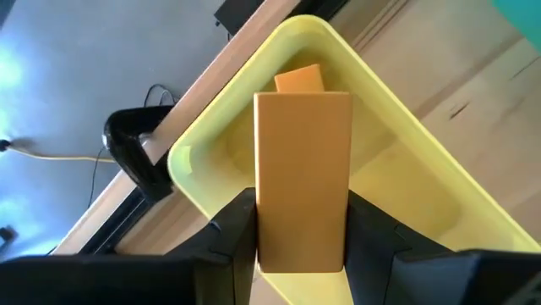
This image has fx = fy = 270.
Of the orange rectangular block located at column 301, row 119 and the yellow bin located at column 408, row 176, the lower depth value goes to the orange rectangular block.
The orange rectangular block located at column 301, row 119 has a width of 2.9 centimeters.
